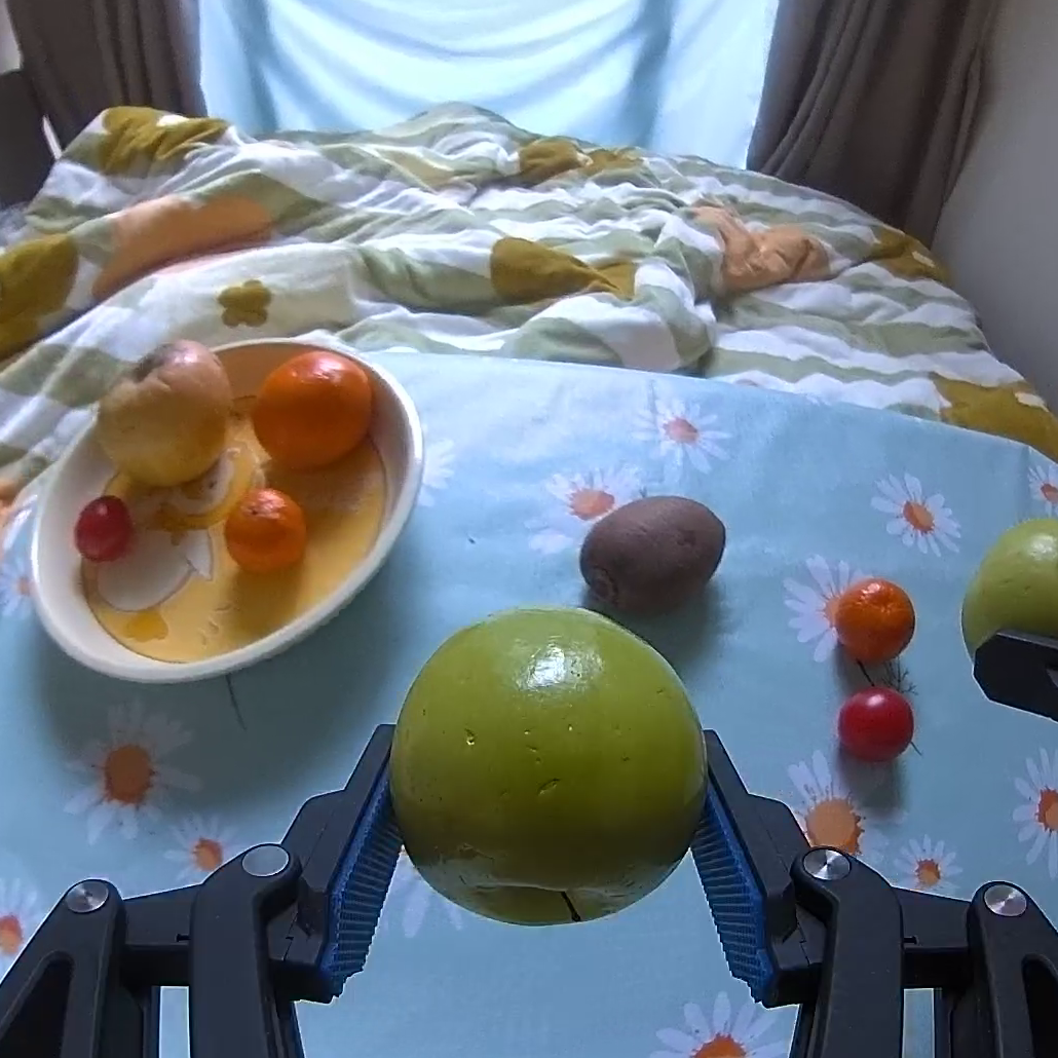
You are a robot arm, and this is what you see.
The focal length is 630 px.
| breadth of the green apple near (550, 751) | 4.7 centimeters. |
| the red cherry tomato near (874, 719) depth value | 22.4 centimeters. |
